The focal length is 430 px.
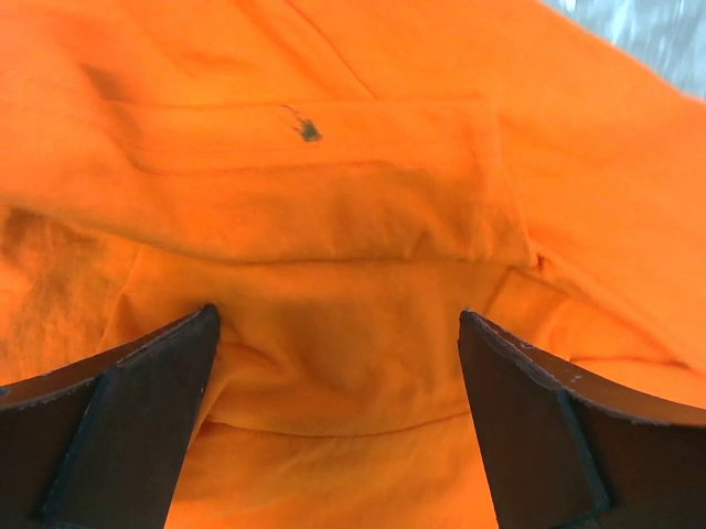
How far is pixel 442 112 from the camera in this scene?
163 mm

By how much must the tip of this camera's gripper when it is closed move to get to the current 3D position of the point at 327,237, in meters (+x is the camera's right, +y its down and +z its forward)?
(-0.003, -0.028, 0.007)

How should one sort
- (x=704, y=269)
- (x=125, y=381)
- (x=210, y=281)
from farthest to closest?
(x=704, y=269)
(x=210, y=281)
(x=125, y=381)

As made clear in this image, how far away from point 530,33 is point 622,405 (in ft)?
0.482

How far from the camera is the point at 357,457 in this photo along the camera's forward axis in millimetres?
163

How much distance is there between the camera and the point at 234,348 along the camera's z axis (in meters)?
0.154

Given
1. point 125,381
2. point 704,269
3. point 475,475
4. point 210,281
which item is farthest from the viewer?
point 704,269

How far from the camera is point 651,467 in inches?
2.09

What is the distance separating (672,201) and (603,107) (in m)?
0.057

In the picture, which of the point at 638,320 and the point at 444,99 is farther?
the point at 638,320

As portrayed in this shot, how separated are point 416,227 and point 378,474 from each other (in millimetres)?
96

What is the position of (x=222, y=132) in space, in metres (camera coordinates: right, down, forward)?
(-0.044, -0.046, 0.148)

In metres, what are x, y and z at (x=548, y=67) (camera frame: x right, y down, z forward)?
(0.076, -0.077, 0.166)

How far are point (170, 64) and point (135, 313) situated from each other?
84 millimetres

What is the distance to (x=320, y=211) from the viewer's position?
0.156 m

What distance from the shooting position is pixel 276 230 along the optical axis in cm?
15.1

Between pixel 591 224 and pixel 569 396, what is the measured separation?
0.436ft

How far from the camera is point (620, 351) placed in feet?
0.629

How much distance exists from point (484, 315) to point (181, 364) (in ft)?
0.368

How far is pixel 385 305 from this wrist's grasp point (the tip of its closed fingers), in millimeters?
26

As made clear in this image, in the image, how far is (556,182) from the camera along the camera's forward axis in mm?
181

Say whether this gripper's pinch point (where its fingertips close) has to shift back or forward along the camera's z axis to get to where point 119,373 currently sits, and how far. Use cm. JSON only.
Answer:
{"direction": "back", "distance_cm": 5.9}

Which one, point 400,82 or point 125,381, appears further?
point 400,82

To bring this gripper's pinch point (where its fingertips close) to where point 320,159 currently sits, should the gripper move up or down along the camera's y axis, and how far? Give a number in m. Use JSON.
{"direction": "up", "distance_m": 0.057}

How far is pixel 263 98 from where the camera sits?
5.97 inches

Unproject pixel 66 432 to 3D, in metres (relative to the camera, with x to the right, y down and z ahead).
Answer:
(-0.049, 0.029, 0.074)
